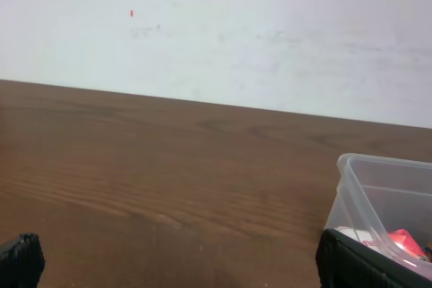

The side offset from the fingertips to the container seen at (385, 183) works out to 0.221 m right.
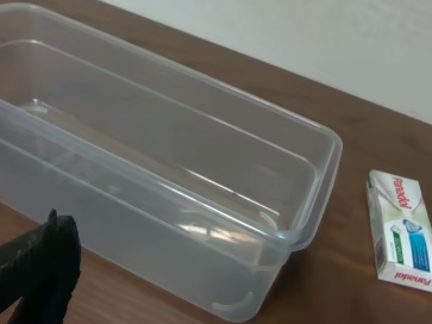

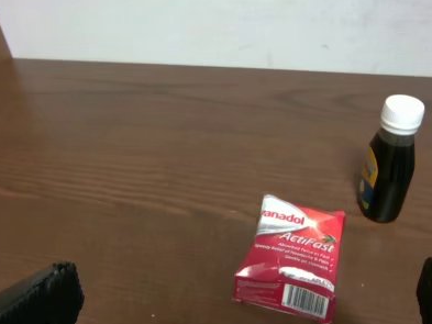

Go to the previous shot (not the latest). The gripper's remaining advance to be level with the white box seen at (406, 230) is 0.190 m.
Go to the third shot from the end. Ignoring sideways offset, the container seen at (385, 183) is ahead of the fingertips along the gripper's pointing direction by 0.180 m.
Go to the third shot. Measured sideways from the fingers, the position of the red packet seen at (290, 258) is 0.035 m right.
